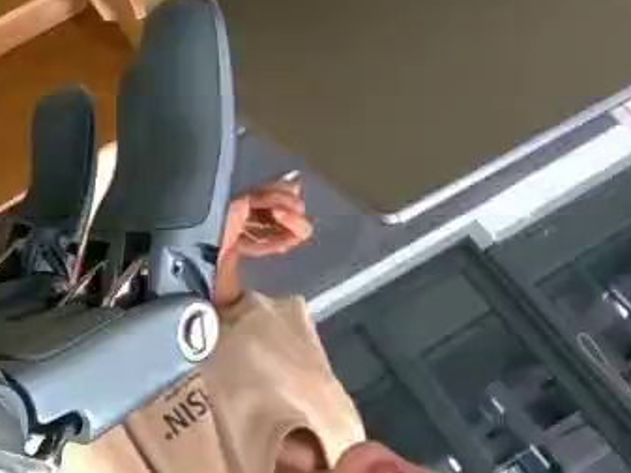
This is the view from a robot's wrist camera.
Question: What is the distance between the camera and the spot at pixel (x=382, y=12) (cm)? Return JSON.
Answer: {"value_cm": 40.0}

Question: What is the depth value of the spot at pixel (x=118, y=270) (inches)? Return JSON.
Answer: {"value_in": 4.9}

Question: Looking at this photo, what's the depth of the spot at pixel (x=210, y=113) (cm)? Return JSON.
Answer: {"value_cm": 13.1}

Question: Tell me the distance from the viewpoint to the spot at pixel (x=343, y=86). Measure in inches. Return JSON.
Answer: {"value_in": 13.7}

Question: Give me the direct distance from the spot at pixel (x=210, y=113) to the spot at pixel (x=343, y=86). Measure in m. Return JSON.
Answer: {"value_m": 0.223}

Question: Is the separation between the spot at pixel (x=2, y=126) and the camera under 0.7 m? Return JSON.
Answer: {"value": true}

